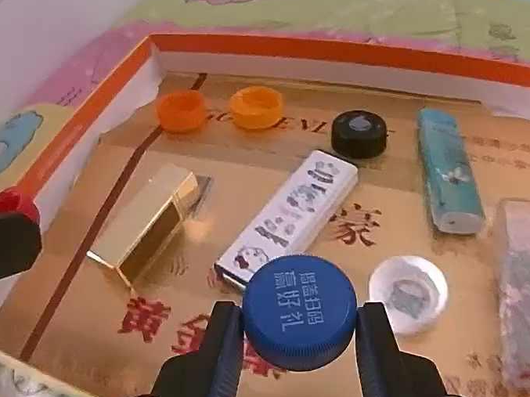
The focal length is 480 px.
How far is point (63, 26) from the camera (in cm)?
36.8
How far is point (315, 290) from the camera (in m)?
0.120
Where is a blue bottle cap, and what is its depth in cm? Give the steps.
Position in the image: (301, 309)
Opposite edges: (299, 255), (299, 372)
Apparent span = 372 - 255 = 117 px
Real span: about 3.0 cm
Distance = focal length * real span / apparent span = 480 * 3.0 / 117 = 12.3 cm
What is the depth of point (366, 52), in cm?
27.7
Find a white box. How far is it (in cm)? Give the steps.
Position in the image: (289, 217)
Opposite edges: (266, 203), (312, 242)
Apparent span = sqrt((312 - 266)^2 + (242 - 203)^2) = 60 px
Real span: about 2.7 cm
Distance = focal length * real span / apparent span = 480 * 2.7 / 60 = 21.6 cm
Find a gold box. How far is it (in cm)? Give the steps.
Position in the image: (148, 235)
Opposite edges: (126, 203), (170, 241)
Apparent span = sqrt((170 - 126)^2 + (241 - 203)^2) = 58 px
Real span: about 2.7 cm
Distance = focal length * real span / apparent span = 480 * 2.7 / 58 = 22.3 cm
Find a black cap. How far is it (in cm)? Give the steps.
Position in the image: (361, 133)
Opposite edges: (329, 135), (387, 135)
Apparent span = 387 - 329 = 58 px
Real span: about 3.0 cm
Distance = focal length * real span / apparent span = 480 * 3.0 / 58 = 24.8 cm
